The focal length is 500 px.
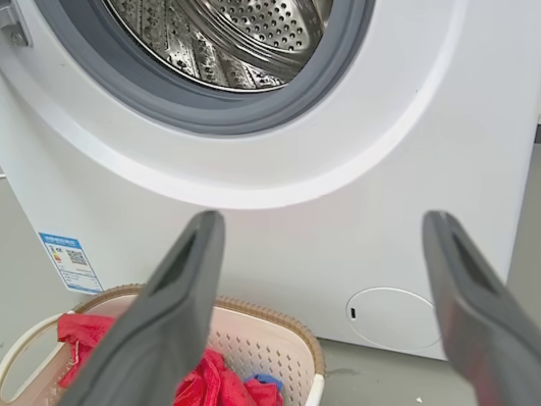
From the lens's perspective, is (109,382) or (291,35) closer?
(109,382)

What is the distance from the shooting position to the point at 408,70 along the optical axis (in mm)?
409

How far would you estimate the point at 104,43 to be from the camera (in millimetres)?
544

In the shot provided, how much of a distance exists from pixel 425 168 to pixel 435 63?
0.093 meters

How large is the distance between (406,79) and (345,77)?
53mm

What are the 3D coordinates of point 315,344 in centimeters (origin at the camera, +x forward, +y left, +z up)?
(48.8, -4.3, -13.7)

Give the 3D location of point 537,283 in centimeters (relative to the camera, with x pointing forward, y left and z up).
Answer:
(70.4, -38.9, -11.7)

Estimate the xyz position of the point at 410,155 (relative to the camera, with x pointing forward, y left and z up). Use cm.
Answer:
(43.5, -12.3, 4.2)

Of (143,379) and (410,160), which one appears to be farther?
(410,160)

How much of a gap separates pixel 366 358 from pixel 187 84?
1.332 ft

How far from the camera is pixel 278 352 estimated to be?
1.805 feet

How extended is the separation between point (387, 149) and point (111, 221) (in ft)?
1.213

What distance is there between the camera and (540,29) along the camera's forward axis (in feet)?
1.105

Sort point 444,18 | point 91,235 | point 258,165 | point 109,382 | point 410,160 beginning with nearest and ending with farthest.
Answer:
point 109,382 < point 444,18 < point 410,160 < point 258,165 < point 91,235

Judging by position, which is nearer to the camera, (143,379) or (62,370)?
(143,379)

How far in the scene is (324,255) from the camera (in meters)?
0.549

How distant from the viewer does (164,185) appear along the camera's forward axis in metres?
0.582

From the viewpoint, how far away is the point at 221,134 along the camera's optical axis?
52.6 centimetres

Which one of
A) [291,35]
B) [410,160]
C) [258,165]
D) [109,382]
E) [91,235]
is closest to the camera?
[109,382]

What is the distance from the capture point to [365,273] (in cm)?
54.6

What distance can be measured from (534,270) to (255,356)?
445 mm

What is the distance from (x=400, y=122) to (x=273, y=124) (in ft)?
0.412

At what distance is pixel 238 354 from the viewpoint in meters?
0.584
